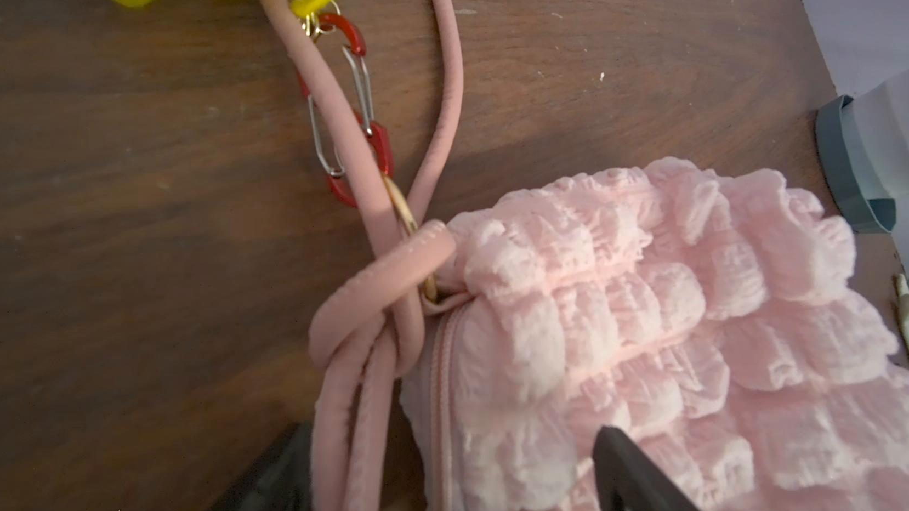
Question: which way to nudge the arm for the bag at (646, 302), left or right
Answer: right

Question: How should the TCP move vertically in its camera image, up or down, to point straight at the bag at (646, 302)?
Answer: up

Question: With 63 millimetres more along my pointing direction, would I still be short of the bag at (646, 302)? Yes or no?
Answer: no

